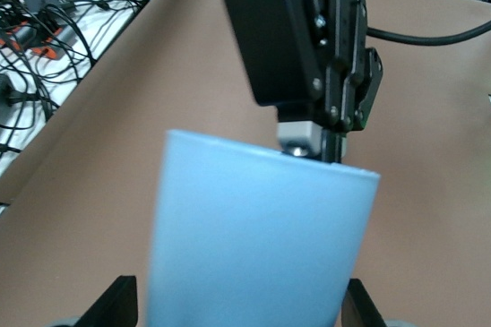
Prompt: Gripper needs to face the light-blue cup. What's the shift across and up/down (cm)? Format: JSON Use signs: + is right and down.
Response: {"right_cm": 1.0, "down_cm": -4.2}

